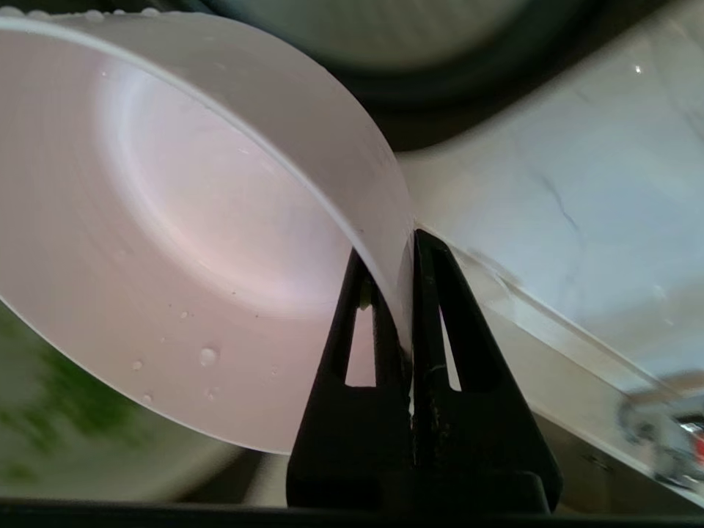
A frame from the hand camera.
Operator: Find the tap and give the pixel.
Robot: (x=683, y=413)
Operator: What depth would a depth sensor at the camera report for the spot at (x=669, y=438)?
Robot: 23.6 inches
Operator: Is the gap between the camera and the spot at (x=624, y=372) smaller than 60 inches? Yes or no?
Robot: Yes
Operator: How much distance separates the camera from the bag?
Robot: Not in frame
